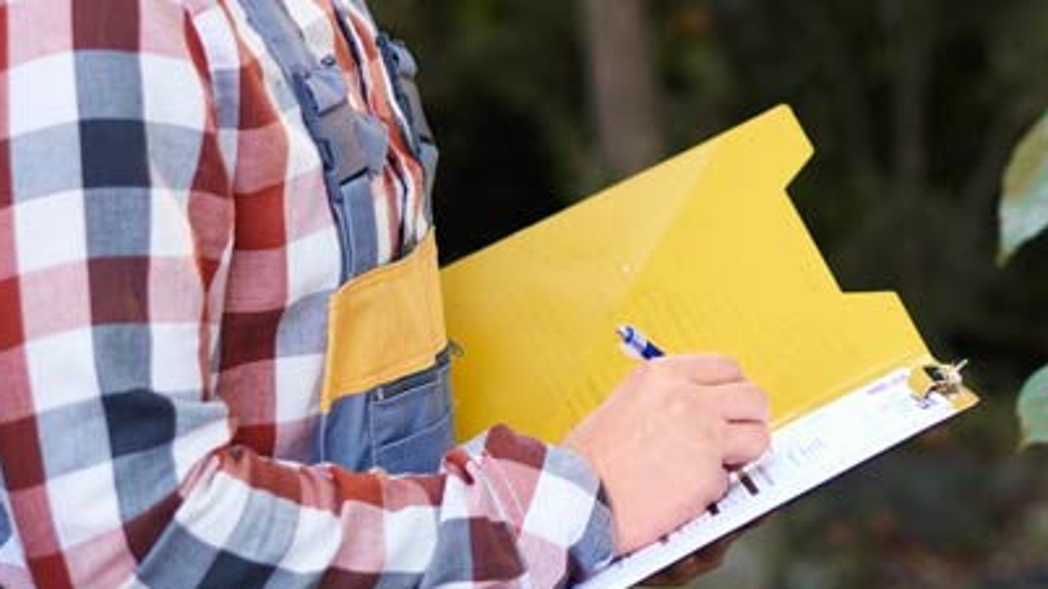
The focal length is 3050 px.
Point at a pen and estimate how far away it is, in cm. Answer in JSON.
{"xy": [650, 353], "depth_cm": 158.6}
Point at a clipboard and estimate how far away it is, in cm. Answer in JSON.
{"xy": [686, 301], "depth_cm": 163.7}
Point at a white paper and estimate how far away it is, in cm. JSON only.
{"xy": [736, 509], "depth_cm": 150.4}
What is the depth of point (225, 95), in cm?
139.6
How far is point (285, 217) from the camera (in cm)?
143.2
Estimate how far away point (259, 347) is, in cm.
145.4
